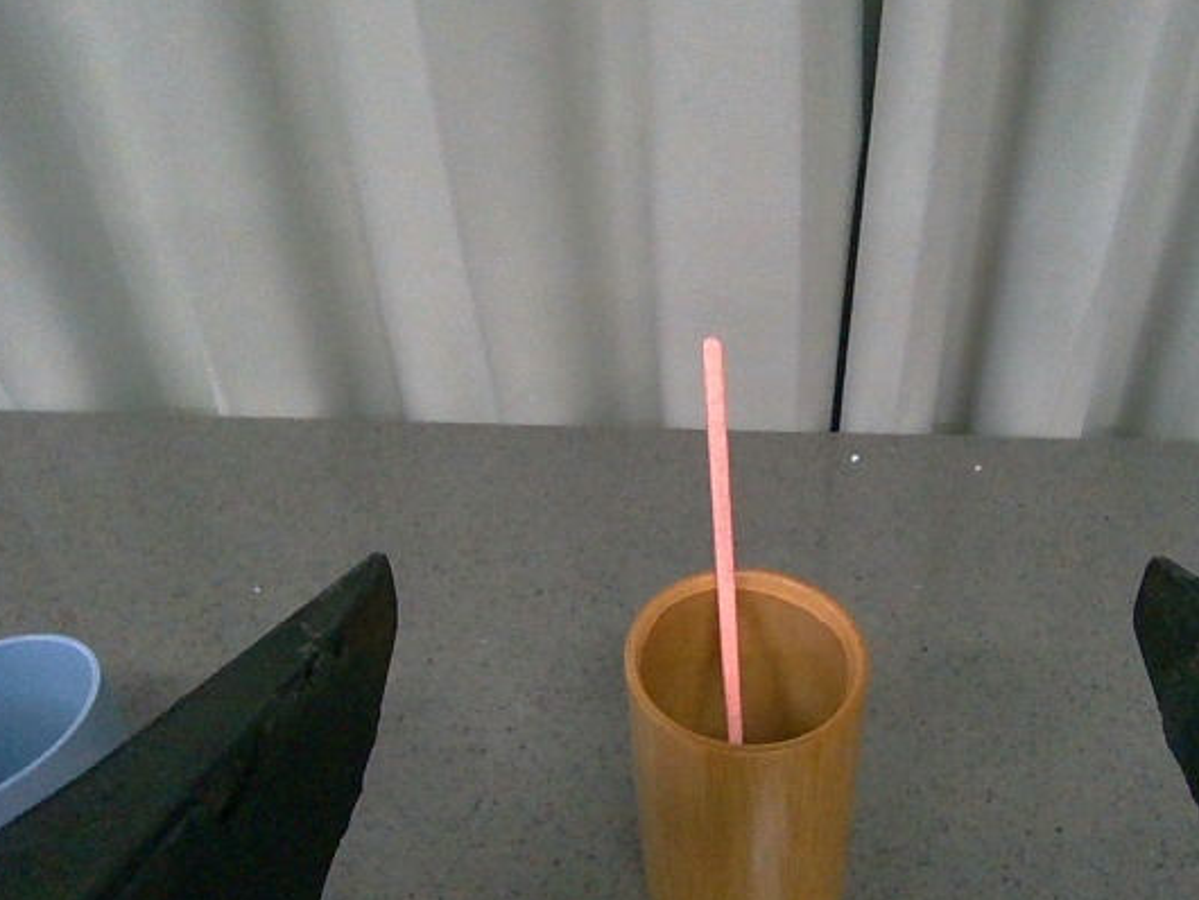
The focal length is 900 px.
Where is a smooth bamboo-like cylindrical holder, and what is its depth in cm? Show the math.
Pixel: (745, 799)
Edges: (634, 740), (858, 740)
Apparent size = 858 - 634 = 224 px
Real size: about 7.1 cm
Distance = focal length * real size / apparent size = 900 * 7.1 / 224 = 28.5 cm
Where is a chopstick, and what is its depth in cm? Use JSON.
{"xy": [722, 505], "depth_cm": 31.4}
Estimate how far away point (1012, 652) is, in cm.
46.7
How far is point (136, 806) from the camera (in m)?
0.064
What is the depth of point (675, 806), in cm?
28.9
